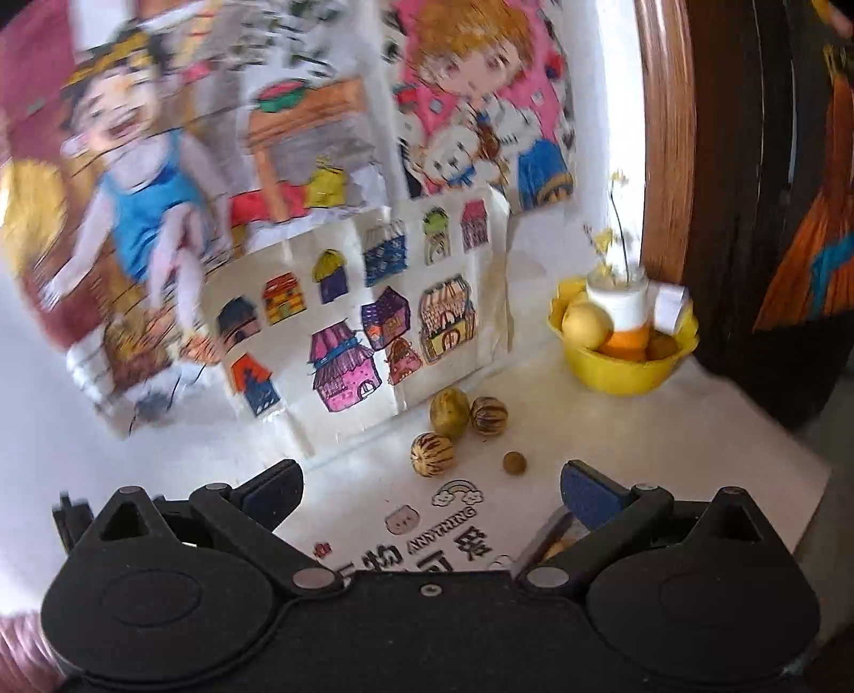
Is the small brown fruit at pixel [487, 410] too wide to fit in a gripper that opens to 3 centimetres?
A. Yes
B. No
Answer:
A. Yes
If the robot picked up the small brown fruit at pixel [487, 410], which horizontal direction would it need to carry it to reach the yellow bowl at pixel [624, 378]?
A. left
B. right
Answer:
B. right
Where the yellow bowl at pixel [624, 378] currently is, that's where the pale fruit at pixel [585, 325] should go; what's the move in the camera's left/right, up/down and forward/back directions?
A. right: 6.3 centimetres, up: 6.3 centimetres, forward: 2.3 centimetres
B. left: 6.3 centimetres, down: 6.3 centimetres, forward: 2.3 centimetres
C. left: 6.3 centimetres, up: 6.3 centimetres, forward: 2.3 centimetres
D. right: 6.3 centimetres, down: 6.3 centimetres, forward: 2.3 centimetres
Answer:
D. right: 6.3 centimetres, down: 6.3 centimetres, forward: 2.3 centimetres
